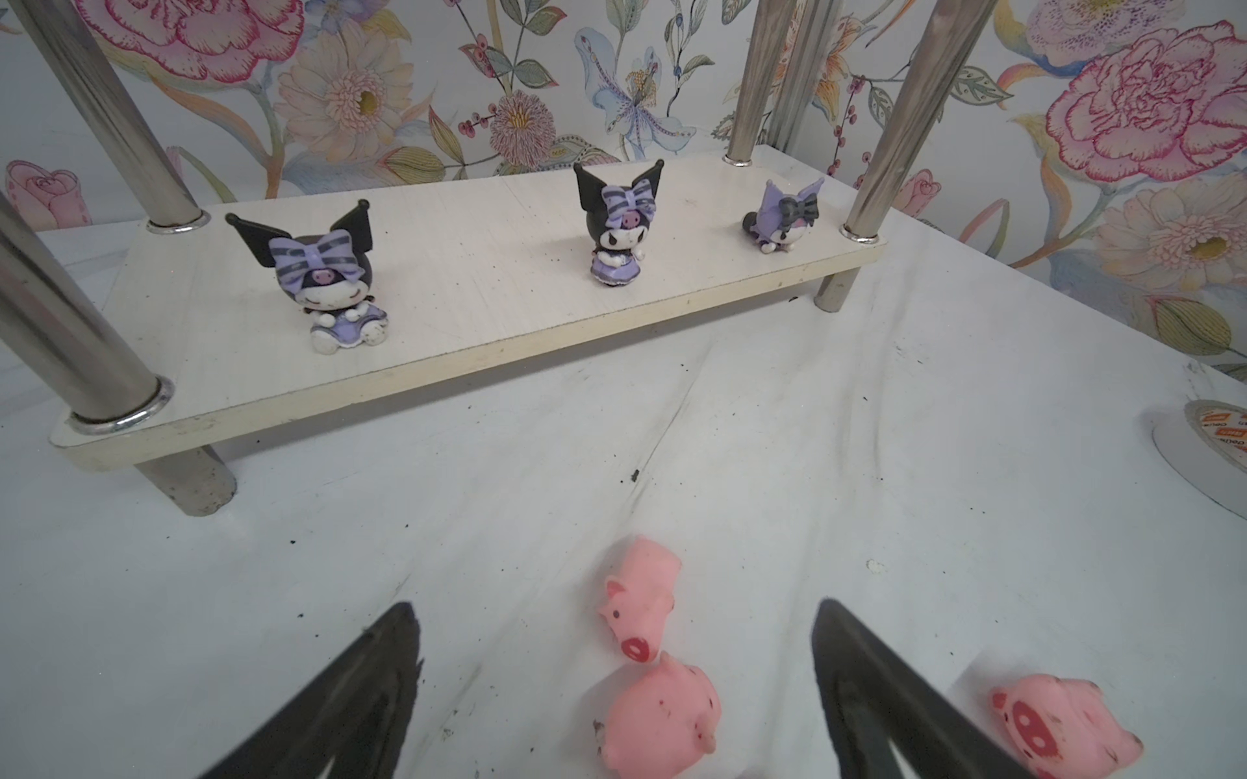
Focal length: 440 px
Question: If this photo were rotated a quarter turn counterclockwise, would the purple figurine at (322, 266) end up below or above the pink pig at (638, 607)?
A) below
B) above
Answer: A)

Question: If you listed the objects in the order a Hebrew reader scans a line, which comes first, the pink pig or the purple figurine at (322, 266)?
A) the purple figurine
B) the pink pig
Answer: B)

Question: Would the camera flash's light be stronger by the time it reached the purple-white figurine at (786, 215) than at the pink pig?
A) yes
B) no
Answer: B)

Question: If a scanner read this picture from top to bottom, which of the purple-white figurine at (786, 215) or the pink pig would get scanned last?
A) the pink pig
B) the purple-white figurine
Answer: A)

